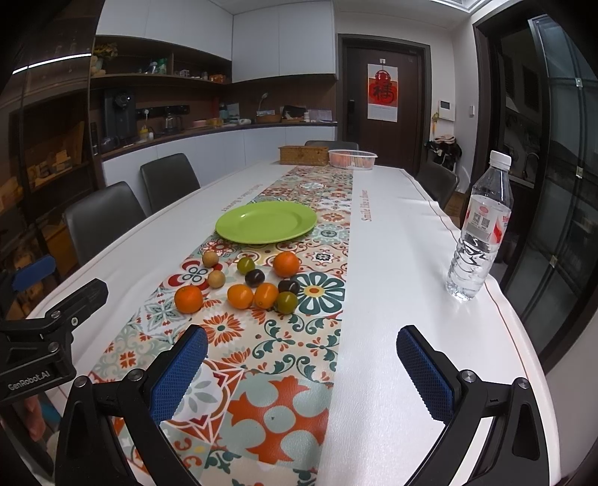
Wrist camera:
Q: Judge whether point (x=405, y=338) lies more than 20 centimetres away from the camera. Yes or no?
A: No.
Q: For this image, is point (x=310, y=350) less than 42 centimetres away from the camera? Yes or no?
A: Yes.
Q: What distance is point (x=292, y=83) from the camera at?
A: Roughly 187.1 centimetres.
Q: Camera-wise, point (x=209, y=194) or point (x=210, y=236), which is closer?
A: Point (x=210, y=236).
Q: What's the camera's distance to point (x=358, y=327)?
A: Roughly 26.4 centimetres.
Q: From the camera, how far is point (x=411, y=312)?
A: Roughly 27.9 centimetres.
